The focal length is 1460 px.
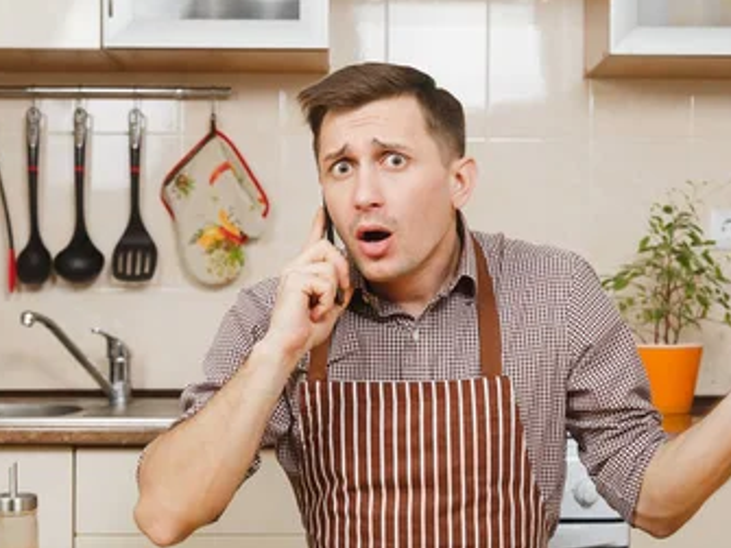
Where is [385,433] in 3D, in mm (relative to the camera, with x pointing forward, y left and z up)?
(2048, -28, -224)

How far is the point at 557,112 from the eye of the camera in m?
3.62

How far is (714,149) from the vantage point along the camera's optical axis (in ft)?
11.8

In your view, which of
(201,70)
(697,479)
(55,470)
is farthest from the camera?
(201,70)

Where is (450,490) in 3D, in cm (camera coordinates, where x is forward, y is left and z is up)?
(202, -12, -30)

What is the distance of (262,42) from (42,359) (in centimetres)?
98

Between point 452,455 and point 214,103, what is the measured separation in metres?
1.79

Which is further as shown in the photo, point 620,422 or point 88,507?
point 88,507

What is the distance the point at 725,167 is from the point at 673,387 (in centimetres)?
67

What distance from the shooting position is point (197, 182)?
11.8 feet

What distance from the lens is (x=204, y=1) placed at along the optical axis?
128 inches

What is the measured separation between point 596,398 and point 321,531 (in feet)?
1.48

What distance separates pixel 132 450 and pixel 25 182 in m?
0.92

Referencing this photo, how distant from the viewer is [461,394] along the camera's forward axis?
82.1 inches

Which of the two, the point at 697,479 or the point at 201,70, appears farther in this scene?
the point at 201,70

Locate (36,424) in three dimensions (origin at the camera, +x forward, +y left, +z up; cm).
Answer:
(299, 67, -31)

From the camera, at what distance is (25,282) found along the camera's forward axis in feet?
11.8

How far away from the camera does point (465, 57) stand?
11.9 feet

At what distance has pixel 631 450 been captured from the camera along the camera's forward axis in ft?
6.81

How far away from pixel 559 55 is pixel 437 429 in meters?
1.78

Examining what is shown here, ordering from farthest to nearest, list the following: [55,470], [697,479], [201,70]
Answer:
[201,70] > [55,470] > [697,479]

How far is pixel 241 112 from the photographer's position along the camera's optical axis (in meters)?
3.62

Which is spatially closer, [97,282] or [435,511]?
[435,511]
